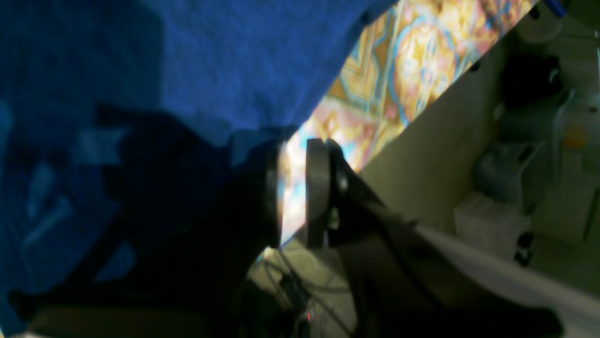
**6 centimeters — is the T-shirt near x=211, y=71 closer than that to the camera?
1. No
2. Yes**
1. No

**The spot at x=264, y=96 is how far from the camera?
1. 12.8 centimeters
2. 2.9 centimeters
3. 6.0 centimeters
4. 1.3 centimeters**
1. 12.8 centimeters

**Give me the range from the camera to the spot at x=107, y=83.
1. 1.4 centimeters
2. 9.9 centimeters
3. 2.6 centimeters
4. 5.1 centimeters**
2. 9.9 centimeters

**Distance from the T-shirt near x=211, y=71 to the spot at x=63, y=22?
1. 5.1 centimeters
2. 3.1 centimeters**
1. 5.1 centimeters

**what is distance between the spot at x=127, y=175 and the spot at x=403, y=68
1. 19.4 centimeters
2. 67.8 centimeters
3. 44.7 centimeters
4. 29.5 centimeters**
1. 19.4 centimeters

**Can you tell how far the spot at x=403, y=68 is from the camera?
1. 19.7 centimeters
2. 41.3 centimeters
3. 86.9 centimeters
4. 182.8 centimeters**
1. 19.7 centimeters

